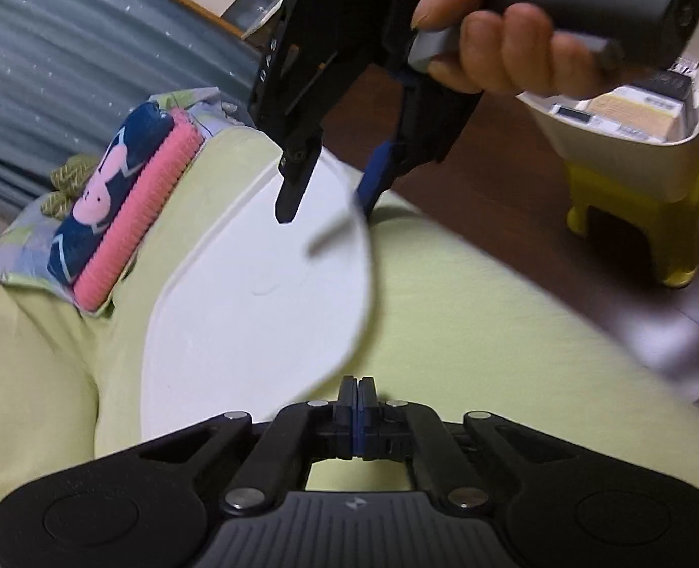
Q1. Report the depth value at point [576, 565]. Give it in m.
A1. Close to 0.036 m.

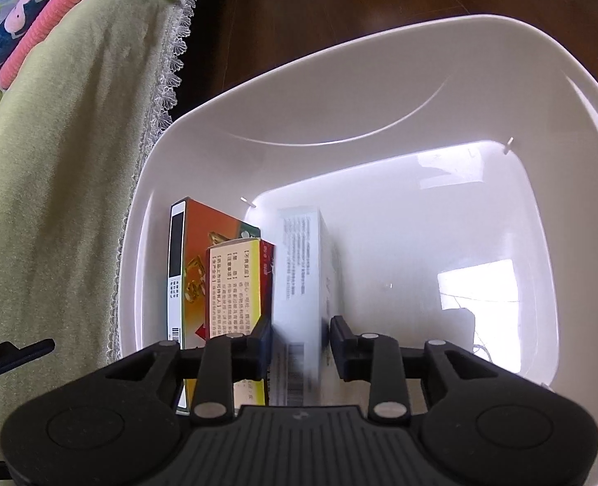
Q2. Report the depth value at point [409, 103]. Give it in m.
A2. Close to 0.175 m.

